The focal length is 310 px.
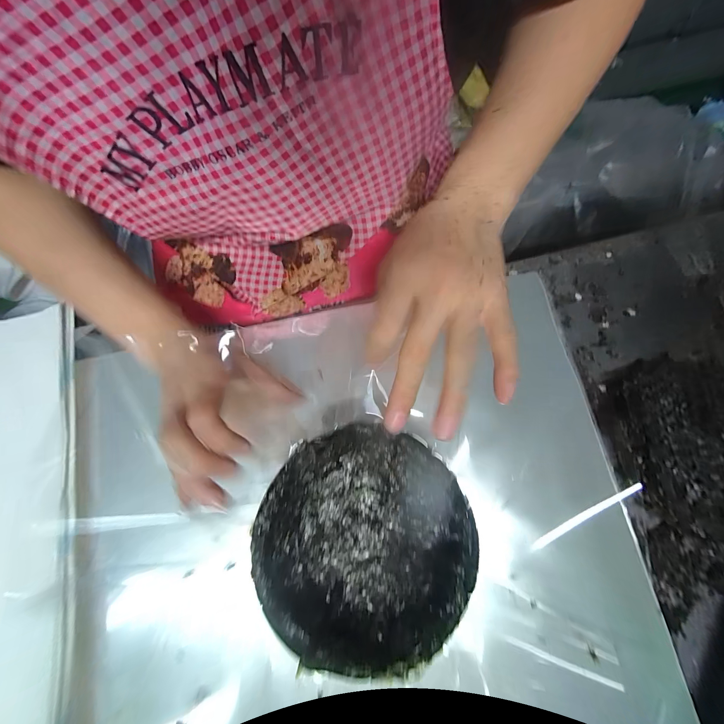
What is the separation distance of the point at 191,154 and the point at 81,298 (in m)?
0.168

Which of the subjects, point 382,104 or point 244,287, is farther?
point 244,287

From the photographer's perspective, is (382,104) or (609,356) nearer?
(382,104)

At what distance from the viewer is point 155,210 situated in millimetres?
223

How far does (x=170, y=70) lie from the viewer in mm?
158

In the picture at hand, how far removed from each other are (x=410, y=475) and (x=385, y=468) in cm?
2.4

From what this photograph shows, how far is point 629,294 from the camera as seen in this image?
0.367 metres

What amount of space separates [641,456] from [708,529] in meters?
0.083

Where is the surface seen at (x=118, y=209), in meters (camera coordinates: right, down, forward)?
(-0.174, -0.109, 0.224)

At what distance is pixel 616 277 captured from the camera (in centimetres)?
37.2

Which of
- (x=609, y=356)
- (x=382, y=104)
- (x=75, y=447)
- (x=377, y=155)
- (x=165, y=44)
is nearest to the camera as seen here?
(x=165, y=44)

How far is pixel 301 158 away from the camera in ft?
0.657

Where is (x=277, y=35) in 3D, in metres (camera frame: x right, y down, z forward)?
(-0.039, -0.149, 0.143)

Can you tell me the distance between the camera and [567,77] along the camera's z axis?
21.4cm

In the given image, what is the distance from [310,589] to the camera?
27.4cm

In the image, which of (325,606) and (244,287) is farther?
(244,287)

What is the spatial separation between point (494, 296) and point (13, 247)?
37.1 cm

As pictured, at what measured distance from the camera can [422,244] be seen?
0.196 meters

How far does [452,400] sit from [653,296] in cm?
36.4

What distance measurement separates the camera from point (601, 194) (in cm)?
66.5

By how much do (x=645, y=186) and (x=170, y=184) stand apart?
0.789m

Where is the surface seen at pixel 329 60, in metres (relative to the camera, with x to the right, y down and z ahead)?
(-0.016, -0.155, 0.161)

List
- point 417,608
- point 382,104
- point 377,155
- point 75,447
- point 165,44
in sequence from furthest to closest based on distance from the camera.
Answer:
point 75,447, point 417,608, point 377,155, point 382,104, point 165,44
